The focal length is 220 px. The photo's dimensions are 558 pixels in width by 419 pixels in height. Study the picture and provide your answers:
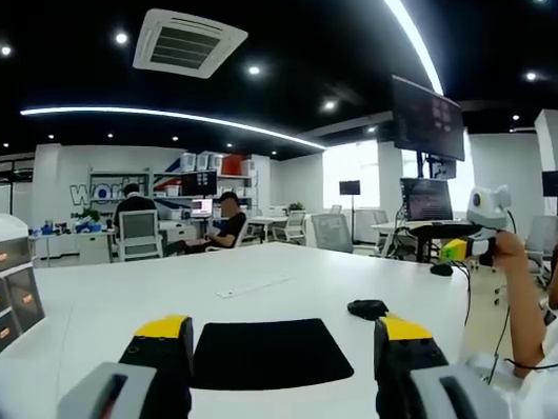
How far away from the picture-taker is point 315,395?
21.8 cm

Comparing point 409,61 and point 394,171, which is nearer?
point 409,61

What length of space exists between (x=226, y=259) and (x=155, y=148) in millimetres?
4819

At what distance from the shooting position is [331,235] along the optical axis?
2.022 meters

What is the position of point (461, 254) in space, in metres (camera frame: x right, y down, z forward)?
(0.258, 0.062, 0.230)

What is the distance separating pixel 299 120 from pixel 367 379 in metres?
4.614

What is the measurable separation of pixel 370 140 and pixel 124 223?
5.309 metres

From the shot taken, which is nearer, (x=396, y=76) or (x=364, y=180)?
(x=396, y=76)

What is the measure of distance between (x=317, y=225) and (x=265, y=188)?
4282 millimetres

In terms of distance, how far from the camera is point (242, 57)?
87.51 inches

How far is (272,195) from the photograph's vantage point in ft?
21.889

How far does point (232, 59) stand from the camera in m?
2.246

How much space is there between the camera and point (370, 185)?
5.004 meters

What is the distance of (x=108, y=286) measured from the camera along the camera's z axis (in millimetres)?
533

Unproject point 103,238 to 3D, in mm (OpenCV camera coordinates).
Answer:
(-1986, 313, 1912)

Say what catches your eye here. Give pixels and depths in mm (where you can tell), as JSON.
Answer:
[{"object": "white desk", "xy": [101, 310]}, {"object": "black mouse", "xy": [366, 308], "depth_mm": 428}, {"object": "thin white strip", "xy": [251, 286], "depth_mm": 658}]

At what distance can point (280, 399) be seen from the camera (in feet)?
0.698

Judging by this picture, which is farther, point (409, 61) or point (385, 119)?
point (385, 119)
